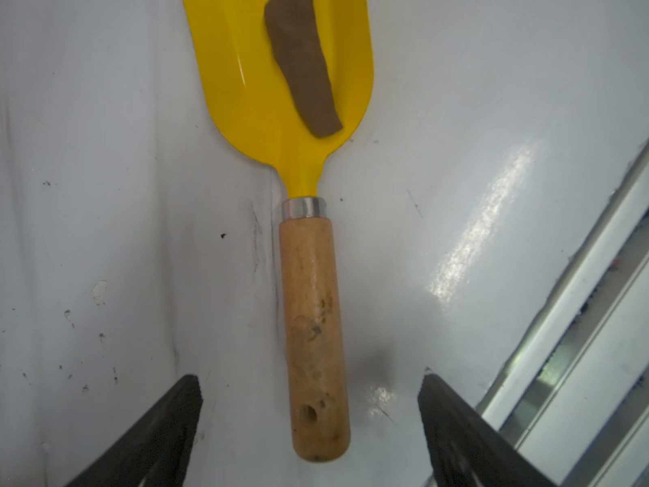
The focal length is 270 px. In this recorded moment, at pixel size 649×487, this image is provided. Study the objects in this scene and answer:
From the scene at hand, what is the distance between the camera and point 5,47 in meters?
0.134

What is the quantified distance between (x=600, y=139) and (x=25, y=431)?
12.24 inches

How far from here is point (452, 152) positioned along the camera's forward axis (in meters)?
0.113

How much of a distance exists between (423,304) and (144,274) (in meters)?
0.134

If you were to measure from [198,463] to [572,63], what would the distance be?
23.2 cm

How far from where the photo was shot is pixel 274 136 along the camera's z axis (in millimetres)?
114

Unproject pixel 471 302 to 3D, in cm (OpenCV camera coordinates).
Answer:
(6.0, 2.2, 11.6)

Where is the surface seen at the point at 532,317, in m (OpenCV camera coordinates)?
(0.083, 0.027, 0.114)

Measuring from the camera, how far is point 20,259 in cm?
14.2

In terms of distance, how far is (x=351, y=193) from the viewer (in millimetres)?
119

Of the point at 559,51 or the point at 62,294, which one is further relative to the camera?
the point at 62,294

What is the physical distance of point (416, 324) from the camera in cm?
12.0

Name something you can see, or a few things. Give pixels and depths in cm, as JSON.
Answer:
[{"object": "yellow trowel", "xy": [315, 321], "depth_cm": 9.8}]

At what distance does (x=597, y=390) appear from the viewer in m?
0.114

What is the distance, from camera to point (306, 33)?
0.101 metres

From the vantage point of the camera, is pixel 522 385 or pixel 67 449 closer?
pixel 522 385
